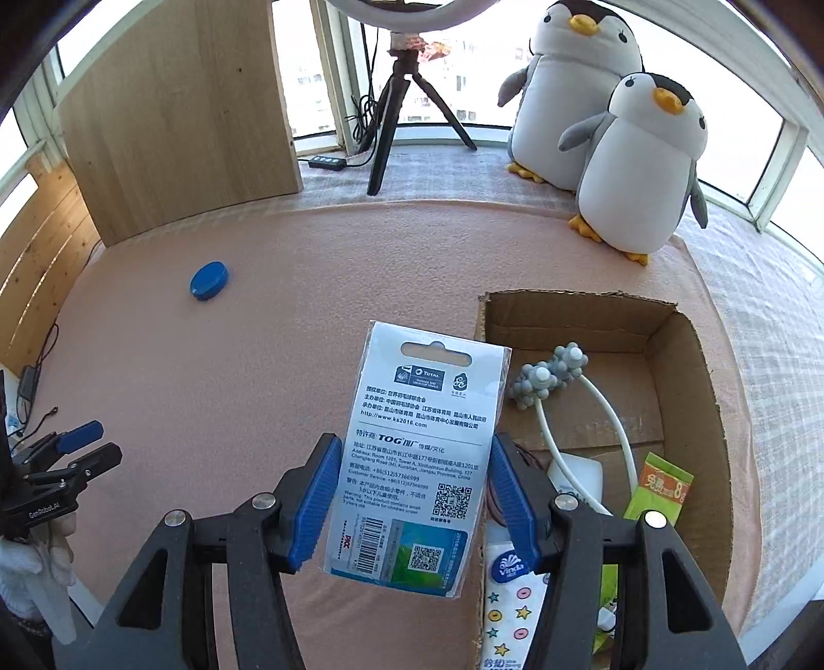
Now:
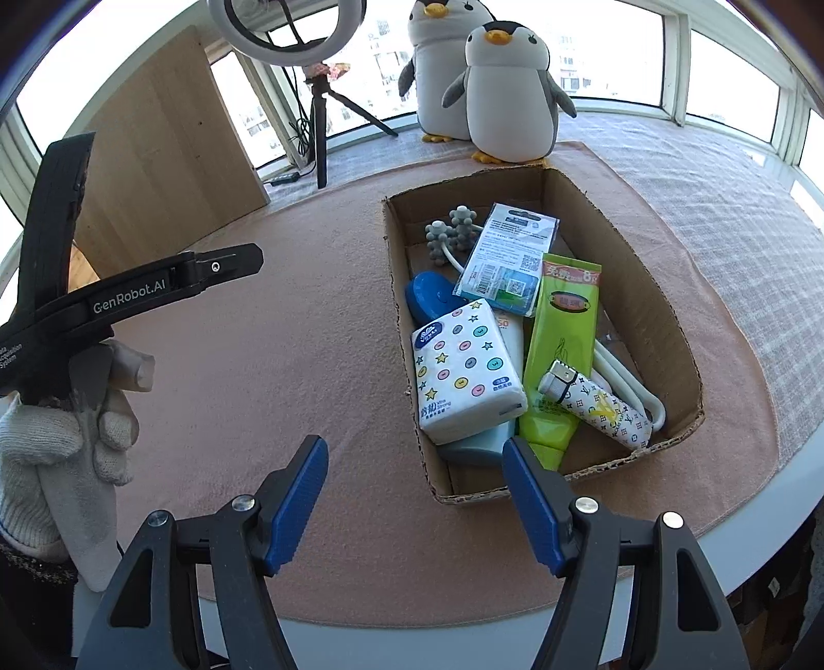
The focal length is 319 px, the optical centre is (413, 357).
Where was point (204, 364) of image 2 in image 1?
[187, 415]
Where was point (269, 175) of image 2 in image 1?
[308, 151]
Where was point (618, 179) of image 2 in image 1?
[711, 305]
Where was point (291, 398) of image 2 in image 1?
hidden
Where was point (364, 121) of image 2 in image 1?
[442, 119]
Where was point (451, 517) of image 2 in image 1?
out of view
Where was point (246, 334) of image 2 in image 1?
[244, 398]
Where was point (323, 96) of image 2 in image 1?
[406, 77]
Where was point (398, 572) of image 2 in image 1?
out of view
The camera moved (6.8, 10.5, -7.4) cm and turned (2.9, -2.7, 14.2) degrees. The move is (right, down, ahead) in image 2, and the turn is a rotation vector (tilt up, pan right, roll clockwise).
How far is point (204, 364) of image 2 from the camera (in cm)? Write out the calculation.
In image 1: (187, 415)
Lens distortion: too large to triangulate
Depth by eye ≈ 31.3 cm
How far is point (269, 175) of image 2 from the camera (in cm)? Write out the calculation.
In image 1: (308, 151)
Lens distortion: too large to triangulate
Depth by eye ≈ 53.8 cm
